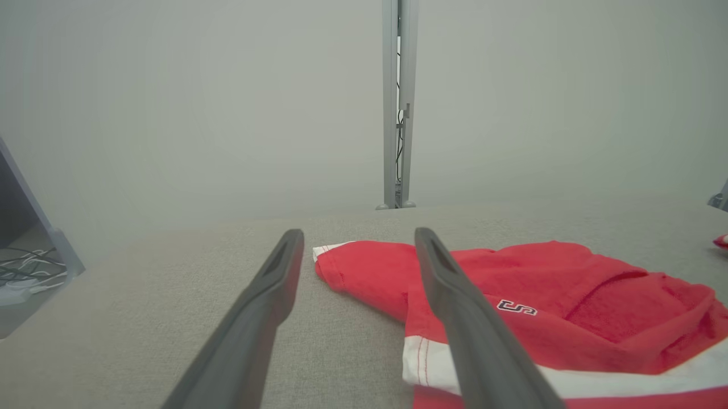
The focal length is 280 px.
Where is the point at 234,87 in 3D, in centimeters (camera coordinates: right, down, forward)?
(-29.6, -29.4, 63.3)

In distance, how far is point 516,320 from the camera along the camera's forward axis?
8.08 inches

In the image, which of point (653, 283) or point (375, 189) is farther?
point (375, 189)

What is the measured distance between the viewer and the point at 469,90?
66.7 centimetres

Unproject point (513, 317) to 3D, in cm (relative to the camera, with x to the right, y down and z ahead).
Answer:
(11.4, 7.7, 20.7)

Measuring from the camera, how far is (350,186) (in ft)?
2.485

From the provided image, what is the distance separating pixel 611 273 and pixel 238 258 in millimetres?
402

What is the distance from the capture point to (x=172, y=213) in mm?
770

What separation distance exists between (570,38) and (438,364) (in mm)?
792

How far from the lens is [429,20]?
600mm

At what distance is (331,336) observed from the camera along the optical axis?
0.249 meters

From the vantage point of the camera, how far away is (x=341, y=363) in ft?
0.741

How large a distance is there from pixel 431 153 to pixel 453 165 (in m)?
0.071

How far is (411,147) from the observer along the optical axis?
2.396 ft

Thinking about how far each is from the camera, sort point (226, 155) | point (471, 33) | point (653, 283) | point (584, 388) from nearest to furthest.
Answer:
point (584, 388)
point (653, 283)
point (471, 33)
point (226, 155)

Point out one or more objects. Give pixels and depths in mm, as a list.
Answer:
- garment (541, 295): 231 mm

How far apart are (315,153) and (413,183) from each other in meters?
0.279

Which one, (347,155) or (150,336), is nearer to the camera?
(150,336)
